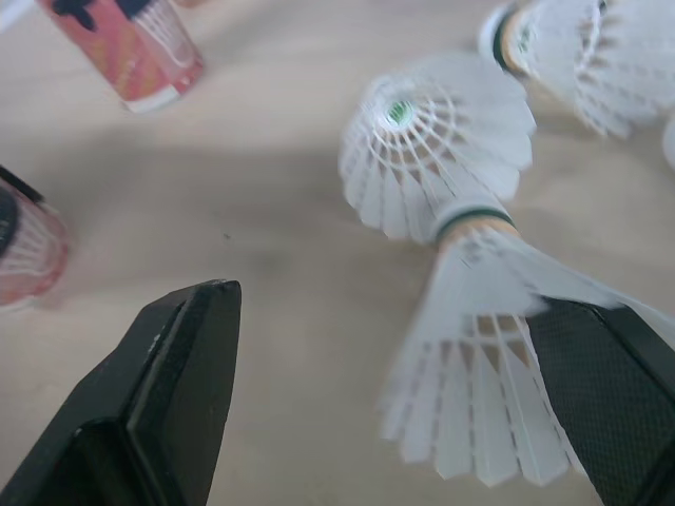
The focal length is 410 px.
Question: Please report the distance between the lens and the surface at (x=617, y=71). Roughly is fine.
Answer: Its depth is about 14 cm.

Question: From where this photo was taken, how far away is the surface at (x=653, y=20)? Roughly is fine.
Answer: 13 cm, roughly.

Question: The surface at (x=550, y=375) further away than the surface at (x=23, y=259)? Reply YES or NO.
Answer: NO

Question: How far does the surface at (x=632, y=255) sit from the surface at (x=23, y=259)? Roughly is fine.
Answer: Best guess: 24 cm.

